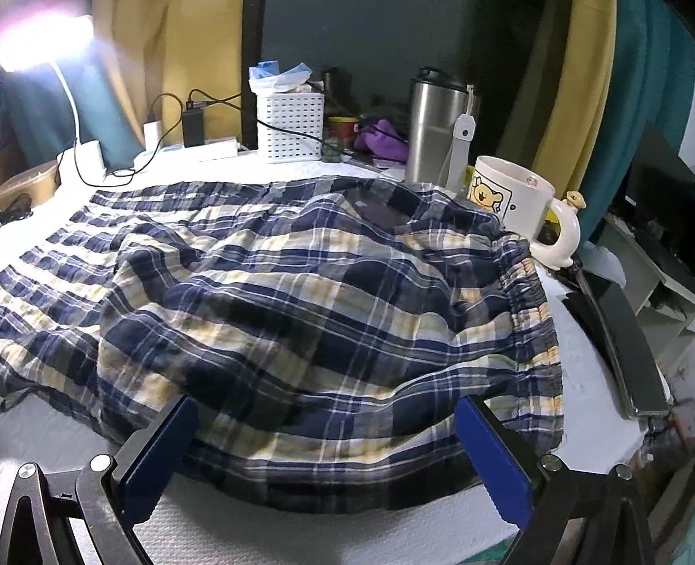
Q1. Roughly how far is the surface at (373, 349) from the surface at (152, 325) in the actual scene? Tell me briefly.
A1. Somewhere around 4.3 inches.

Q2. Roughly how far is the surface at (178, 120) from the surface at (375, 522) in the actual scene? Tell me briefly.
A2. Somewhere around 24.0 inches.

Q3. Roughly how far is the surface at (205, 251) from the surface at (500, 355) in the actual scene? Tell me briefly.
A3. Somewhere around 8.0 inches.

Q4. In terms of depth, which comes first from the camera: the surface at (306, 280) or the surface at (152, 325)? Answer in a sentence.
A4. The closer one is the surface at (152, 325).

